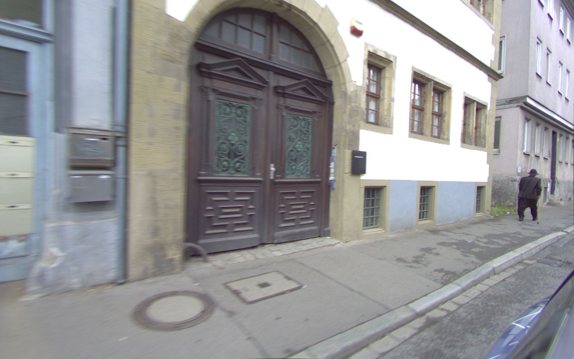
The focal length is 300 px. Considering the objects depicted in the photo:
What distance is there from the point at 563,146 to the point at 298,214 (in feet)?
63.2

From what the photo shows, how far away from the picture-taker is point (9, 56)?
2.94 m

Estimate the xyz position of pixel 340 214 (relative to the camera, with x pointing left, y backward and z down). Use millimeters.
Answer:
(-1064, -5531, 682)

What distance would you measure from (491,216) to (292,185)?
26.2 feet

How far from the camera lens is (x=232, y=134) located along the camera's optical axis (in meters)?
4.39

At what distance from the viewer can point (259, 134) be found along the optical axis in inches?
183

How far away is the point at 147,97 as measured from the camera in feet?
11.0

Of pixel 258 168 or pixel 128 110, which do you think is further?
pixel 258 168

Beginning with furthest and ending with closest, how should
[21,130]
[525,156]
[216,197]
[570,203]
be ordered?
[570,203] → [525,156] → [216,197] → [21,130]

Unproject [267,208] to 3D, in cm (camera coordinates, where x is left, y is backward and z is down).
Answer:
(26, -479, 49)

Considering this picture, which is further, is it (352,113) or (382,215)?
(382,215)

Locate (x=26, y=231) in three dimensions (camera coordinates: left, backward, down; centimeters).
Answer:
(263, -304, 55)

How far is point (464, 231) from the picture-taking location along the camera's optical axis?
706 centimetres

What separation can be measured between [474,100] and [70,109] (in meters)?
10.2

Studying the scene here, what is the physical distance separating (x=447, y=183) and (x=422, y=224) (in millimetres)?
1533

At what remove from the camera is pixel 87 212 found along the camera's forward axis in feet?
10.3

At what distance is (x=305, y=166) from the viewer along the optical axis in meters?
5.48

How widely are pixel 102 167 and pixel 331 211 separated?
384cm

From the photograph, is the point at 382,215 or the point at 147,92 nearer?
the point at 147,92

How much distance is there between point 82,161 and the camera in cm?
304

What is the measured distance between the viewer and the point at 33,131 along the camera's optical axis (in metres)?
3.07

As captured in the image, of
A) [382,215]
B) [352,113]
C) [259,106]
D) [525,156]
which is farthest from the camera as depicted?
[525,156]

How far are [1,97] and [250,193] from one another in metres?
2.97
